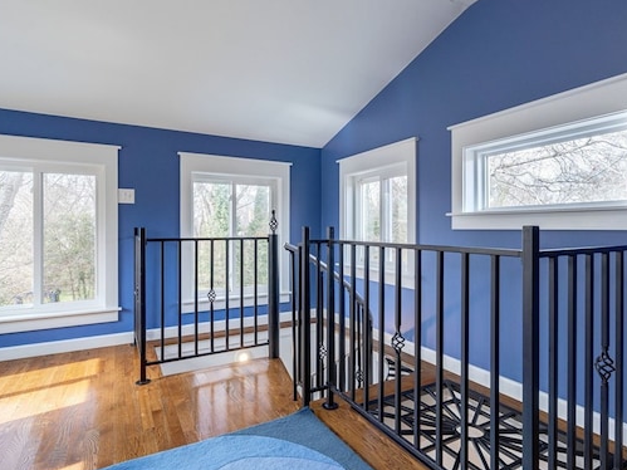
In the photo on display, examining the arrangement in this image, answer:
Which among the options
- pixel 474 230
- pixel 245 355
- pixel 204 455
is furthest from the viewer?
pixel 245 355

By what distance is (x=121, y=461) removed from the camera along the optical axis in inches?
64.2

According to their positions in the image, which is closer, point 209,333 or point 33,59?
point 33,59

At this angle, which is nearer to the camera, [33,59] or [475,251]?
[475,251]

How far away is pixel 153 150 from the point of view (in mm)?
3425

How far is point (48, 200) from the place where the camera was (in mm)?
3135

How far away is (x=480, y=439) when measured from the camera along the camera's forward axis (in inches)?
70.6

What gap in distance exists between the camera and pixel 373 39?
2575 millimetres

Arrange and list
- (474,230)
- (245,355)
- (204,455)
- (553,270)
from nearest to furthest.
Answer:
1. (553,270)
2. (204,455)
3. (474,230)
4. (245,355)

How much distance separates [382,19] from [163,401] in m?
2.81

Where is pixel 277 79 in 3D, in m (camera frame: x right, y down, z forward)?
(-0.29, -1.26, 2.91)

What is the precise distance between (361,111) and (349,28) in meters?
1.07

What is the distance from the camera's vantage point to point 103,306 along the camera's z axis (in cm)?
329

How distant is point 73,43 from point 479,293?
3087mm

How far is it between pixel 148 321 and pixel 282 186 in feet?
6.11

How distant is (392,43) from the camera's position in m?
2.64

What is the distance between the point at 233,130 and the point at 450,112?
2075mm

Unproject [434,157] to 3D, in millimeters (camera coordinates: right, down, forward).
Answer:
(930, -596, 2720)

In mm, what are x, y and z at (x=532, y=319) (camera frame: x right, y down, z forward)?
(598, 231, 965)

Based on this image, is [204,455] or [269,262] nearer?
[204,455]

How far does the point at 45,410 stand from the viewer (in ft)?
7.07

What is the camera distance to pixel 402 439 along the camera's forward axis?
1480 millimetres

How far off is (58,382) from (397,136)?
3099 millimetres
